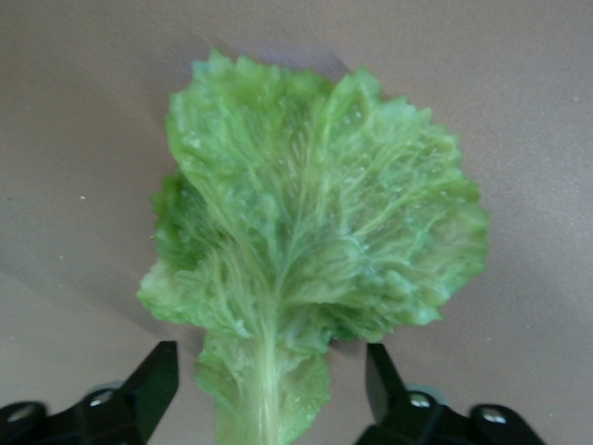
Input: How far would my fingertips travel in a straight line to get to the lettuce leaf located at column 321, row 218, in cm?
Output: Approx. 8.0 centimetres.
